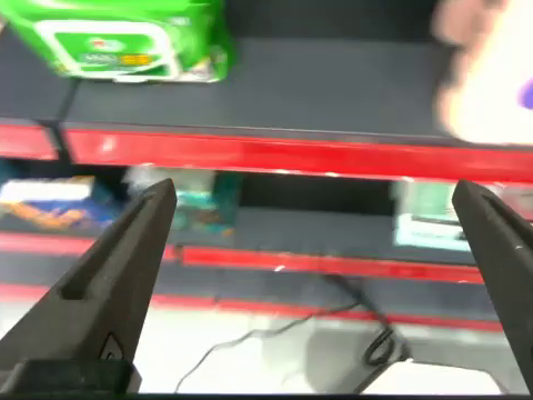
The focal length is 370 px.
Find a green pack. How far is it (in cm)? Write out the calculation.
Pixel: (123, 40)
Edges: (24, 41), (229, 41)
Size in the image = 229 - 24 = 205 px
Actual size ≈ 19.1 cm
Depth = focal length × actual size / size in the image = 370 × 19.1 / 205 = 34.5 cm
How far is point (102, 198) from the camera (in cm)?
66.2
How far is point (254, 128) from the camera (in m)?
0.362
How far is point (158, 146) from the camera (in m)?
0.373
